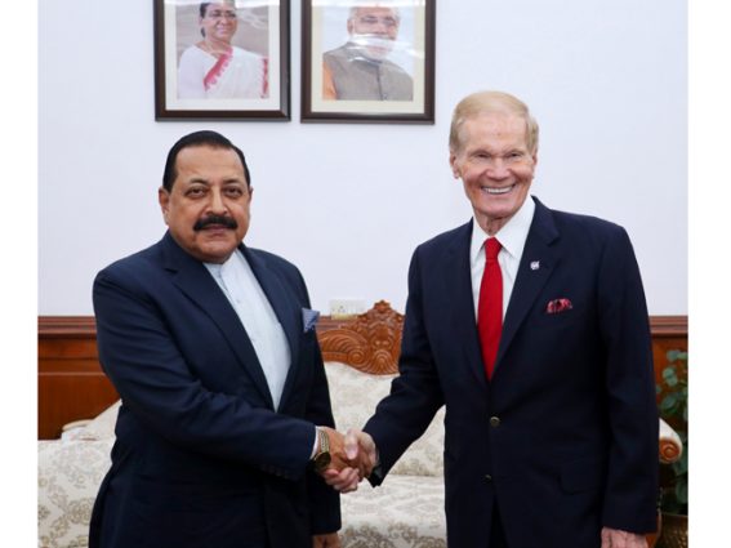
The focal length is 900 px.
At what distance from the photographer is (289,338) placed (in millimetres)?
2019

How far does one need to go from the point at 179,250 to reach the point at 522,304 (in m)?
0.76

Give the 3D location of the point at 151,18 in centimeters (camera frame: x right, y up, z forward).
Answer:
(-94, 112, 395)

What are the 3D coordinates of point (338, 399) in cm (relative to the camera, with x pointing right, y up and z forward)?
(-11, -51, 367)

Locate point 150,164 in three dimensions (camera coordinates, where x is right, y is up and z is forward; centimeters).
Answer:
(-95, 49, 399)

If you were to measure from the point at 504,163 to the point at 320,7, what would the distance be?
2.20m

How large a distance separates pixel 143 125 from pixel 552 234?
252 centimetres

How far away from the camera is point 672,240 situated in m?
4.00

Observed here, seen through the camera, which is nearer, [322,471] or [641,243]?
[322,471]

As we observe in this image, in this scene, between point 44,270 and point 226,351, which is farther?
point 44,270

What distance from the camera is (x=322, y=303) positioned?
4011mm

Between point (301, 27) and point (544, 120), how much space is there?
114cm

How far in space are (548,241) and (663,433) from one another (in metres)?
1.59

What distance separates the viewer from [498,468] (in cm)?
192

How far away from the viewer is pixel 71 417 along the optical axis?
4023mm

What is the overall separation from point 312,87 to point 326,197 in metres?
0.49

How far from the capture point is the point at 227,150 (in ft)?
6.58

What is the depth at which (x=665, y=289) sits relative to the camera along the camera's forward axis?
4.02 metres

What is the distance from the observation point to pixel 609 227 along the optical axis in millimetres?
1934

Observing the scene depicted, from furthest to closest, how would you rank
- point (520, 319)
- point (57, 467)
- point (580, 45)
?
point (580, 45)
point (57, 467)
point (520, 319)

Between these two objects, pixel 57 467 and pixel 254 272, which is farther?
pixel 57 467

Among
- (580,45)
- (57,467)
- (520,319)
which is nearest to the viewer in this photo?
(520,319)

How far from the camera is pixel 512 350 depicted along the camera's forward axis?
1.91 m
